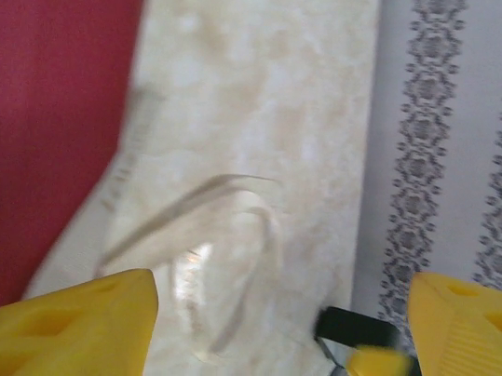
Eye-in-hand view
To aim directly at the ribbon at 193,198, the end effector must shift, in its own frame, down.
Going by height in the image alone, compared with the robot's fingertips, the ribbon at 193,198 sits higher.
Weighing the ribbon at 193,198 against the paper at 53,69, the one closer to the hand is the paper.
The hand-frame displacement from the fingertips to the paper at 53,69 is 106 mm left, 34 mm up and 98 mm forward.
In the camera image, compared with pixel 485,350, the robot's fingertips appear higher.
